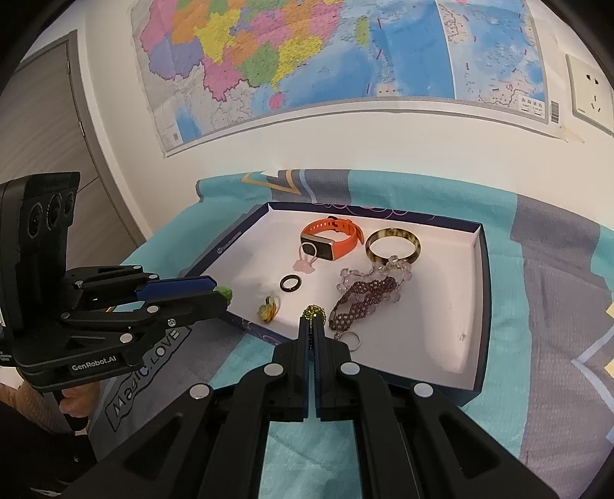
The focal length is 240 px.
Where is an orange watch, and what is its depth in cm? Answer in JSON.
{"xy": [325, 248], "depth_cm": 24.9}
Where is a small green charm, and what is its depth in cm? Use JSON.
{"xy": [222, 290], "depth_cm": 15.3}
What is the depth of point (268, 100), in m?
0.33
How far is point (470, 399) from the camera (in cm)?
10.4
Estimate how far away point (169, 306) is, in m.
0.12
